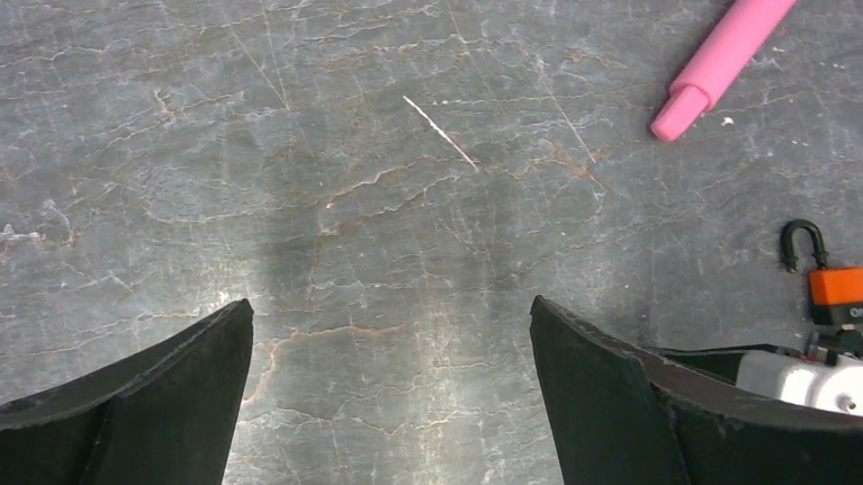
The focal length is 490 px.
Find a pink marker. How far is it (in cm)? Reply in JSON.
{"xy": [708, 74], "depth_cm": 33.3}
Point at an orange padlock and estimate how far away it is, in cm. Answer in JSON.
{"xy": [837, 284], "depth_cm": 37.0}
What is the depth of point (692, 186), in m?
0.36
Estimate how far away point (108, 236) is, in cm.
28.0
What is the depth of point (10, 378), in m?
0.27
